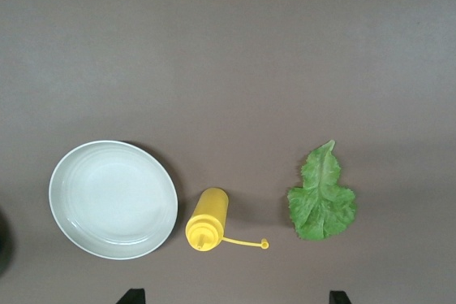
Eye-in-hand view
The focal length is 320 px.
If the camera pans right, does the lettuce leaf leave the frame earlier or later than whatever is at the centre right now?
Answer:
Later.
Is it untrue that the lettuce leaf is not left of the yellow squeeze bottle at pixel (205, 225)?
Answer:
No.
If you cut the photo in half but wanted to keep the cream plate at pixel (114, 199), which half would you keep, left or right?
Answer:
Left.
